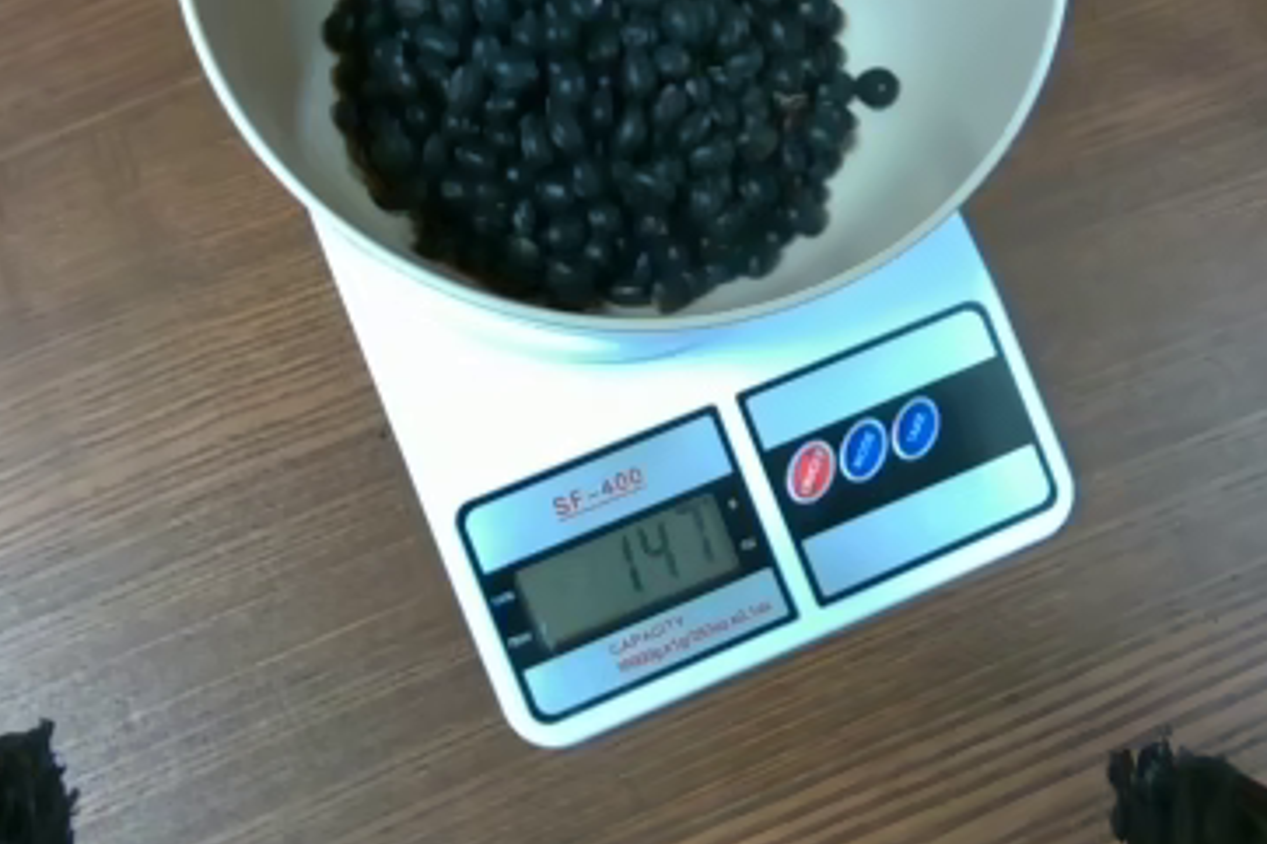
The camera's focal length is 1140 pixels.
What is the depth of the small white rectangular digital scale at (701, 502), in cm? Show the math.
Actual size ≈ 15.2 cm
Edges: (420, 500), (991, 280)
Size in pixels = √((991 - 420)² + (500 - 280)²) = 612 px
Distance = focal length × actual size / size in pixels = 1140 × 15.2 / 612 = 28.3 cm
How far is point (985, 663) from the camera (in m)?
0.292
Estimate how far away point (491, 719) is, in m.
0.281
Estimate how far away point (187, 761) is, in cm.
27.4
